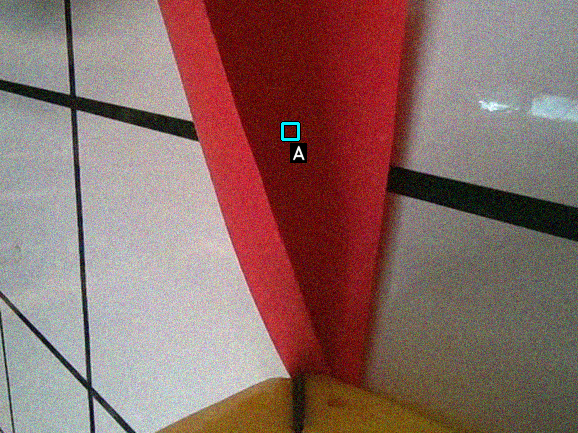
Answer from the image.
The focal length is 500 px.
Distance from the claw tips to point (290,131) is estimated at 0.05 metres.
